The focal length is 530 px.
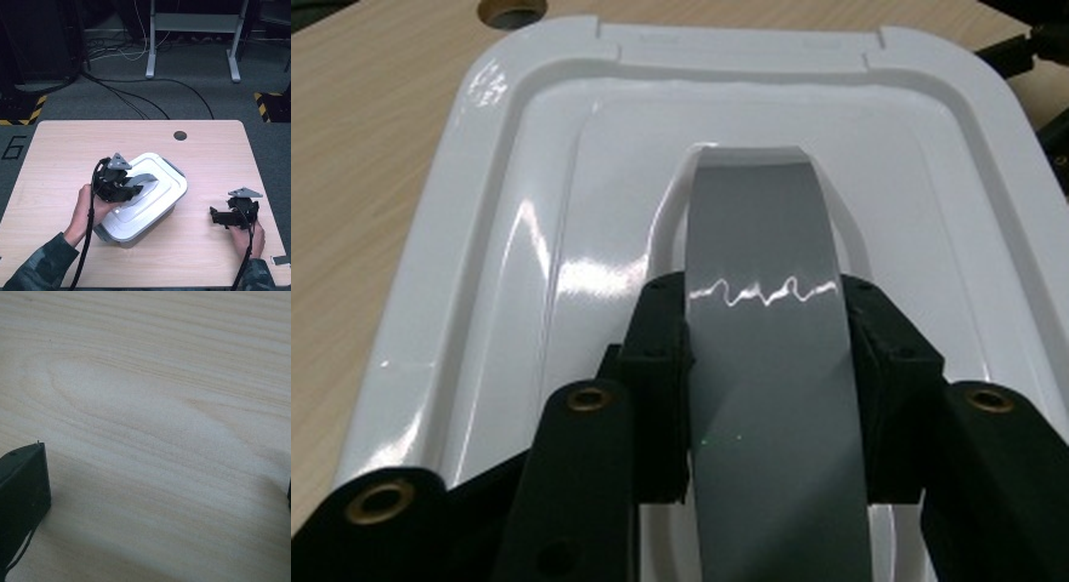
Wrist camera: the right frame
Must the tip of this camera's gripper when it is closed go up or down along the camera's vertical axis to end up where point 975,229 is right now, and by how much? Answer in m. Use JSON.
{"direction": "up", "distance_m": 0.027}

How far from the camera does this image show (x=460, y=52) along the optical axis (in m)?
0.365

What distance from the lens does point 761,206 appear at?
101 millimetres

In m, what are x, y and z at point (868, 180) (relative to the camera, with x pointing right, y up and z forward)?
(0.064, 0.037, 0.175)

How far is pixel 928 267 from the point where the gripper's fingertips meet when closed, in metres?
0.078

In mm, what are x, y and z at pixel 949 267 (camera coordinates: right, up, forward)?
(83, 7, 158)

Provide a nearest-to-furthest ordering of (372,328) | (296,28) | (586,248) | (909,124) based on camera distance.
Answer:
1. (586,248)
2. (909,124)
3. (372,328)
4. (296,28)

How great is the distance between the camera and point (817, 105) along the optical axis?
0.187 metres

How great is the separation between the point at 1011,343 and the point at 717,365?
0.102m

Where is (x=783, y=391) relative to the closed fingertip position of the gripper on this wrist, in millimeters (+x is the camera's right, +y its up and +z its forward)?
(0, -8, -30)

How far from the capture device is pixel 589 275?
15.7 cm

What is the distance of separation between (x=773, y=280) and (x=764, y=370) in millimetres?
16

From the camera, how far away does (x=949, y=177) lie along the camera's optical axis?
17.3 cm

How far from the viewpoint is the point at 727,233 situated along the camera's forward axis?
0.097 m

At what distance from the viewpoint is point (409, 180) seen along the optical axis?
1.026 feet

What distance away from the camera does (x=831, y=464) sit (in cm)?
7.8

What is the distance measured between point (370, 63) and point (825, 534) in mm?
408

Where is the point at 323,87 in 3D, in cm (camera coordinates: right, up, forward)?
(-22.7, 13.0, 34.9)

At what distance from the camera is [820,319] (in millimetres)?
87

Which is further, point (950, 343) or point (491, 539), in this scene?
point (950, 343)

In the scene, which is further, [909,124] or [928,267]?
[909,124]

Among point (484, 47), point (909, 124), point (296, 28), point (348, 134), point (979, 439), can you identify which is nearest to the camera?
point (979, 439)

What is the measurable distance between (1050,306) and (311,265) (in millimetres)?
330

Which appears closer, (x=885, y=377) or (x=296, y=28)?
(x=885, y=377)

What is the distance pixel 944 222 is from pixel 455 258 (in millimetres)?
146

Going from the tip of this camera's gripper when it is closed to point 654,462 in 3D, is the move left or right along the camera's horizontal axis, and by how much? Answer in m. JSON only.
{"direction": "left", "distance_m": 0.020}

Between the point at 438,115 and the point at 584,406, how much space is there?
1.065 ft
